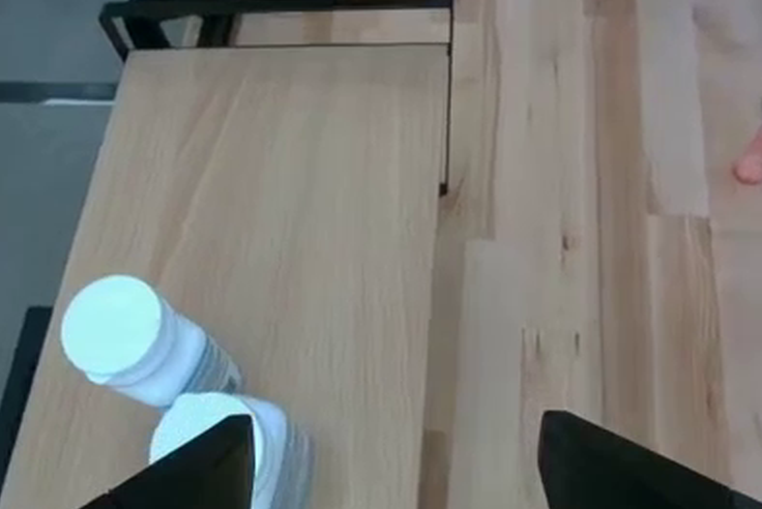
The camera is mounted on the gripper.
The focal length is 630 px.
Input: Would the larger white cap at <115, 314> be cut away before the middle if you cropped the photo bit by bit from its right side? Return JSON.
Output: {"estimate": "no"}
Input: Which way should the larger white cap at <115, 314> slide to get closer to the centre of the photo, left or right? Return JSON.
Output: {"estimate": "right"}
